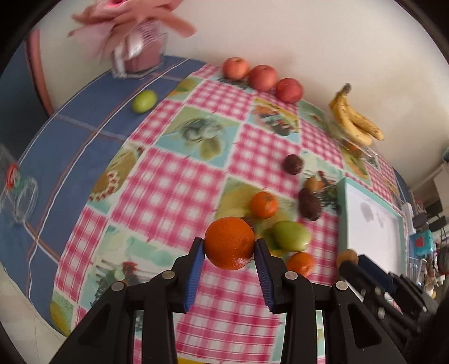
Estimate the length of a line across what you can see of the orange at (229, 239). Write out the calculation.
True size ≈ 3.9 cm
Edge pixels: (225, 270), (233, 216)
Apparent size = √((233 − 225)² + (270 − 216)²) = 55 px
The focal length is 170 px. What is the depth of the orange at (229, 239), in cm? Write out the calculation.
Depth = focal length × true size / apparent size = 170 × 3.9 / 55 = 12.1 cm
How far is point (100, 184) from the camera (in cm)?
19.2
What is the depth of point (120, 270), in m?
0.16
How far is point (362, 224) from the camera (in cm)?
27.5
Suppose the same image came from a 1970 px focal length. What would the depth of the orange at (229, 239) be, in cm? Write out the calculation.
Depth = focal length × true size / apparent size = 1970 × 3.9 / 55 = 139.7 cm
